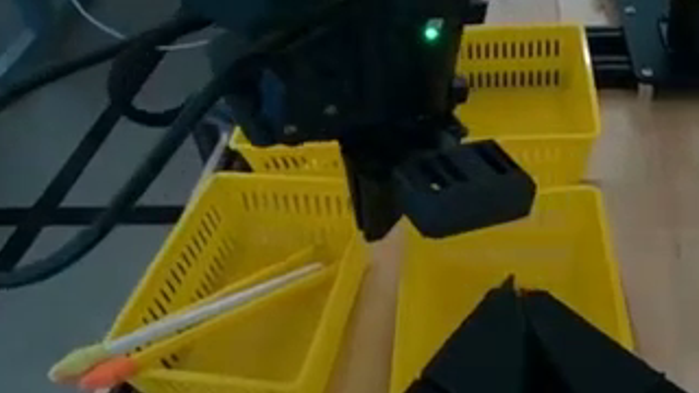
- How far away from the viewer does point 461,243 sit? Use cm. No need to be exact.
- Roughly 43 cm from the viewpoint.
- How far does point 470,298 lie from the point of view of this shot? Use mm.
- Estimated at 424 mm.
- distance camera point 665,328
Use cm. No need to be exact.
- It's about 38 cm away.
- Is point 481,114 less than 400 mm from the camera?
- No
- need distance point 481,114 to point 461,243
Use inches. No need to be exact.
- The distance is about 7 in.
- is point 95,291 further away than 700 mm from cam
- Yes
